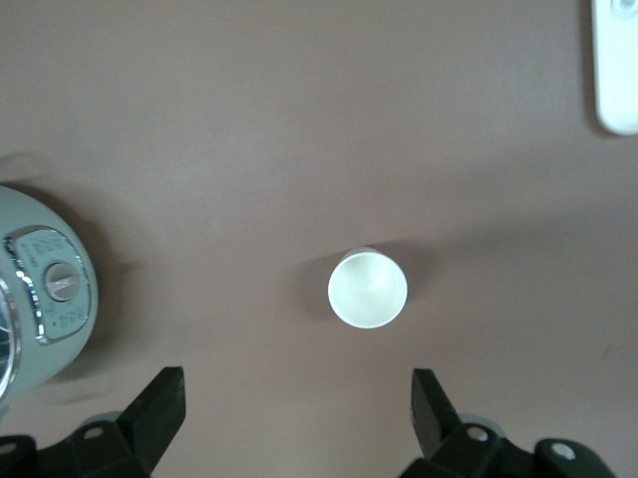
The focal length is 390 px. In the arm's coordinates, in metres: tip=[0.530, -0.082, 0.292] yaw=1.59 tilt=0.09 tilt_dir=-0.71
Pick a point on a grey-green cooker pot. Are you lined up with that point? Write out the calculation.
Grey-green cooker pot: pixel (40, 299)
Where the gripper would land: (327, 257)
Gap right in the picture ≈ -0.271 m
Gap up in the picture ≈ -0.016 m
Picture right, in the arm's axes = (cos(yaw), sin(yaw)) = (cos(1.59), sin(1.59)) = (-0.019, 1.000)
Picture up, in the arm's axes = (-sin(yaw), cos(yaw)) = (-1.000, -0.019)
Move = gap right × picture right + gap up × picture up = -0.271 × (-0.019, 1.000) + (-0.016) × (-1.000, -0.019) = (0.021, -0.271) m
New position = tip + move = (0.530, -0.082) + (0.021, -0.271) = (0.551, -0.353) m
Distance to move = √(0.021² + (-0.271)²) = 0.272 m
Lined up (within 0.02 m)? 0.272 ≥ 0.02, so no
